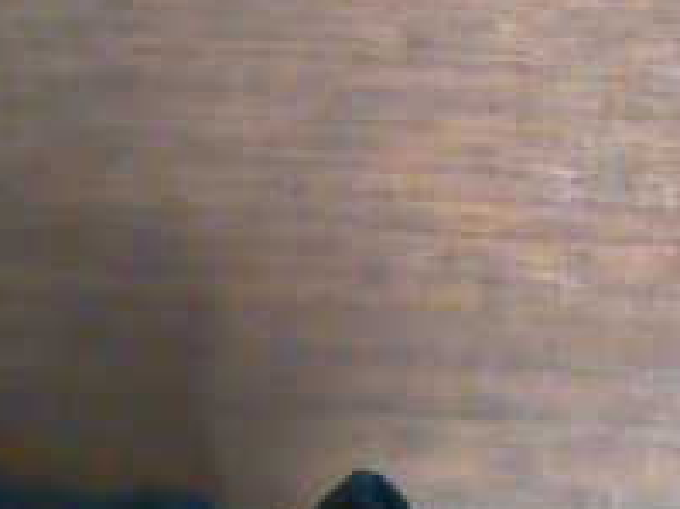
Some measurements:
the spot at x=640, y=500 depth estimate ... 13.1 cm
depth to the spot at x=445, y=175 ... 13.6 cm
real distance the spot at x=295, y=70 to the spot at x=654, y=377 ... 5.7 cm
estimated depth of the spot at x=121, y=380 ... 13.3 cm
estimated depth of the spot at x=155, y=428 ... 13.2 cm
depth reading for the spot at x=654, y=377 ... 13.3 cm
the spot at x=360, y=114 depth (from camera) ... 13.7 cm
